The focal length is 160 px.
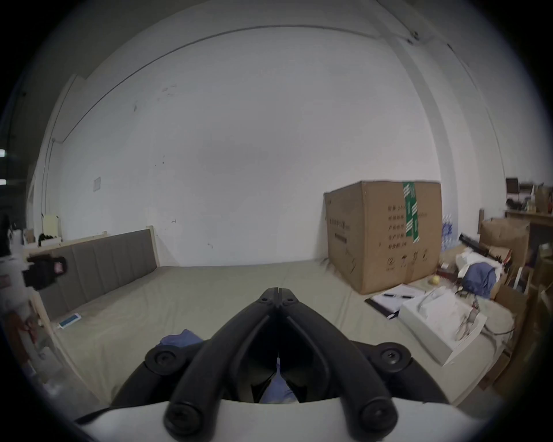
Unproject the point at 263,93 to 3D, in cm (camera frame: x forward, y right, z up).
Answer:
(113.8, -11.2, 110.6)

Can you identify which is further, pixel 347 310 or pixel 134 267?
pixel 134 267

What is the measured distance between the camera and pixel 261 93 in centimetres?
113.9

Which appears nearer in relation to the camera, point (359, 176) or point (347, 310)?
point (347, 310)

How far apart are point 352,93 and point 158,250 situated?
7.602 feet

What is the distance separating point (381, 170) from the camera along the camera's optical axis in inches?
45.67

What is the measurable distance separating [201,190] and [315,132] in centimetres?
102.8

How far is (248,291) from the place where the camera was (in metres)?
0.78

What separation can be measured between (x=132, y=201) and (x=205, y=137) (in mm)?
997

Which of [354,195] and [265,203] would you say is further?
[265,203]

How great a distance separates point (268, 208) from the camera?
121.9 centimetres

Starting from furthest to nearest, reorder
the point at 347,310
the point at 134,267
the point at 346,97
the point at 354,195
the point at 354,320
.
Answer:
1. the point at 346,97
2. the point at 134,267
3. the point at 354,195
4. the point at 347,310
5. the point at 354,320

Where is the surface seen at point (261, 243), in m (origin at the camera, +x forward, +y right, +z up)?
(1.237, -0.116, -0.165)

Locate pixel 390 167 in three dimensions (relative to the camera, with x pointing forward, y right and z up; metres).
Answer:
(1.151, 0.998, 0.473)

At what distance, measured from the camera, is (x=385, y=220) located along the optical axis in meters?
0.59

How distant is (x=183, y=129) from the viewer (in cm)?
117.9

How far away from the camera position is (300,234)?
1228 millimetres

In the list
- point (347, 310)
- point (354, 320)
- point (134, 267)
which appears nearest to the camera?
point (354, 320)

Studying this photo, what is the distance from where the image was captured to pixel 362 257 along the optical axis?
63.0 centimetres

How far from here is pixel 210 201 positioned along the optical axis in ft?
4.01

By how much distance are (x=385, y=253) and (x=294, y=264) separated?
65.3 centimetres

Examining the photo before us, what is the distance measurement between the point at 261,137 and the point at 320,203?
687 mm

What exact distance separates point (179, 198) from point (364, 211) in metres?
1.34
